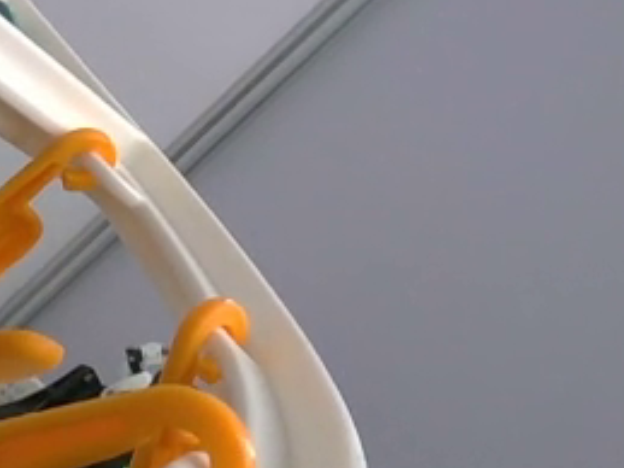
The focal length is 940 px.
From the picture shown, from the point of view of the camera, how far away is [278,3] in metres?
0.98

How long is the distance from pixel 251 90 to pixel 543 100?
0.28 metres

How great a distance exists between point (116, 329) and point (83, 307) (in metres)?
0.05

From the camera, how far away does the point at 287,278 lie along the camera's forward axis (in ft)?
3.10

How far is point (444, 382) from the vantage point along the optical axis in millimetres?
870

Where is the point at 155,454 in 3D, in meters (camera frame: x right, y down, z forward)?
(-0.020, 0.028, 0.118)

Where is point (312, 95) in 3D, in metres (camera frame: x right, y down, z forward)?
(-0.006, -0.136, 1.006)

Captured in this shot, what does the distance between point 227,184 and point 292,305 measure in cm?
15.4

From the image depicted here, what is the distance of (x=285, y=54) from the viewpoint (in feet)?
3.30

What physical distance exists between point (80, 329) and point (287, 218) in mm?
255

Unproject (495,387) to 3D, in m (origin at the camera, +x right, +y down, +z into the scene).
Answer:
(0.157, 0.137, 0.856)

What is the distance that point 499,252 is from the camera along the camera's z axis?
89.6cm

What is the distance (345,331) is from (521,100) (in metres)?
0.27

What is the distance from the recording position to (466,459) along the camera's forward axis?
842mm

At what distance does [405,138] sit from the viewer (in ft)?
3.15

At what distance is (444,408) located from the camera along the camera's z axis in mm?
862

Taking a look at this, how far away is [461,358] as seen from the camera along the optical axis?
872 mm
